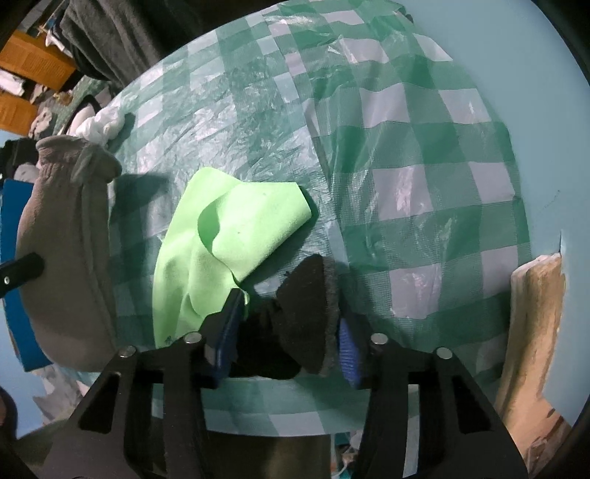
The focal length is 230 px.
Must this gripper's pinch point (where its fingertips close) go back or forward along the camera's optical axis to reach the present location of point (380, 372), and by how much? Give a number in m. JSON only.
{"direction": "back", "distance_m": 0.068}

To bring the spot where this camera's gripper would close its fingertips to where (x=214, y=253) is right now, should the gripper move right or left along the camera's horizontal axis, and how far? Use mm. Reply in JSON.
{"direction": "left", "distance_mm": 48}

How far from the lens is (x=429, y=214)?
0.407 feet

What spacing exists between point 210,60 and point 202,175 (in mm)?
136

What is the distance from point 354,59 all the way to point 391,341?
0.20 meters

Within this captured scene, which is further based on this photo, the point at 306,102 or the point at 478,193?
the point at 306,102

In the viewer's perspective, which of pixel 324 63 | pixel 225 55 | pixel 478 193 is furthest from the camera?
pixel 225 55

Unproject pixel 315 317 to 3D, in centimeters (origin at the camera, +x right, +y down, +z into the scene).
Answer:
(1.5, 3.8, 10.5)

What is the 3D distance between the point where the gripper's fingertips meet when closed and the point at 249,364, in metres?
0.04

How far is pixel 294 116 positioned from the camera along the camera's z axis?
148 millimetres

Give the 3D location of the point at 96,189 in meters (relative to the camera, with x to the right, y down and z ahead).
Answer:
(-0.173, -0.045, 0.152)

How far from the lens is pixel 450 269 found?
0.12m

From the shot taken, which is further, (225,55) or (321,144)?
(225,55)

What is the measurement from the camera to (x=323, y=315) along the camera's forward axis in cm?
10.5

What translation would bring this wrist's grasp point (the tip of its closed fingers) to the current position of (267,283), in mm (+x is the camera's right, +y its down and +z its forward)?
(-13, -7, 20)

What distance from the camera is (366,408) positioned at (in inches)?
5.11

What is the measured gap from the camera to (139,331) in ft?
0.60

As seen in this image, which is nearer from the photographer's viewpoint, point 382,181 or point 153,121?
point 382,181

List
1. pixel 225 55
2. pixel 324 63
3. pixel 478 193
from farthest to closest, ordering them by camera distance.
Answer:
pixel 225 55
pixel 324 63
pixel 478 193

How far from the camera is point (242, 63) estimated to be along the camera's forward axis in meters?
0.16

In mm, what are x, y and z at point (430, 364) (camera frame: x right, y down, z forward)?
(54, 46, 62)

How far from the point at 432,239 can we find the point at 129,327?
0.28m

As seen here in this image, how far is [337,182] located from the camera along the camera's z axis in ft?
0.46

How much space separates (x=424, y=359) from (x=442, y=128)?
0.484ft

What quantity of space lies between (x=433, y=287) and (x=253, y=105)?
0.19 meters

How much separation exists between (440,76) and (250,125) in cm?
16.2

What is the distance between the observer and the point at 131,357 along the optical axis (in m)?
0.06
